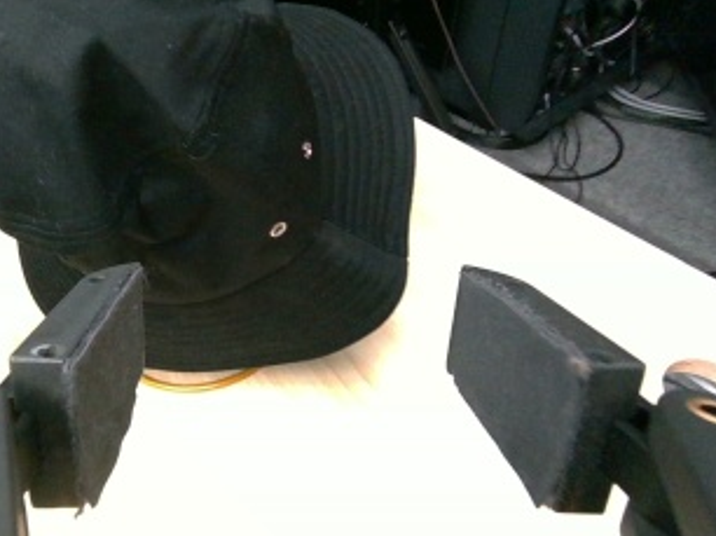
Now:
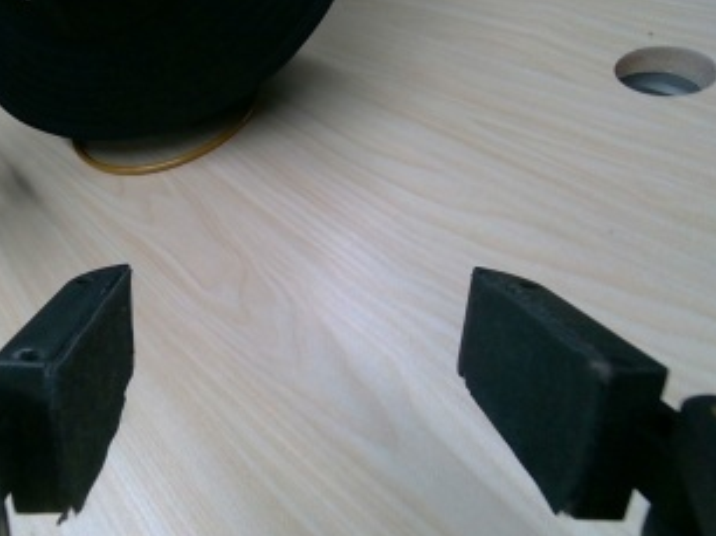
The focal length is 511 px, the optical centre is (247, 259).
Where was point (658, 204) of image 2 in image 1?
out of view
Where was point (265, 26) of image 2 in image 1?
[322, 322]
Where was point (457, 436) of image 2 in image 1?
out of view
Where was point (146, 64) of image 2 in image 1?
[195, 328]
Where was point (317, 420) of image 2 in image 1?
out of view
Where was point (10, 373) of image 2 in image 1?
on the gripper
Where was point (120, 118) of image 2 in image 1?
[159, 354]
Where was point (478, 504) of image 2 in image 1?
out of view
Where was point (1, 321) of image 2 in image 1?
out of view
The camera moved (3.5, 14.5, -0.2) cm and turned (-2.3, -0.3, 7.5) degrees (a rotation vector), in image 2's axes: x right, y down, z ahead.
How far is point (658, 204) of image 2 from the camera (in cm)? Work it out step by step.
In image 1: out of view, so can't triangulate
Depth ≈ 24.9 cm
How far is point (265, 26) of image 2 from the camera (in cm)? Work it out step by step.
In image 1: (322, 322)
Lens distortion: small
Without the rotation = (322, 322) rotated by (2.3, 0.3, -7.5) degrees = (331, 291)
Parallax in y = 291 - 26 = 265 px
Pixels from centre = 291 - 259 = 32 px
Depth = (focal length × move down - pixels from centre × move ahead) / parallax = (511 × 14.5 - 32 × (-0.2)) / 265 = (7409.5 - (-6.4)) / 265 = 7415.9 / 265 = 28.0 cm
